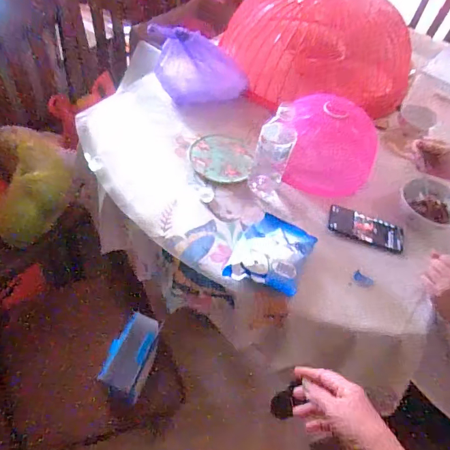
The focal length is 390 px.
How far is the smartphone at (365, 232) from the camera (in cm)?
80.6
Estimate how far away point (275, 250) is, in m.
0.708
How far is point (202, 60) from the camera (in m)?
0.914
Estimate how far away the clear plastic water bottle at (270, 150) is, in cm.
78.7
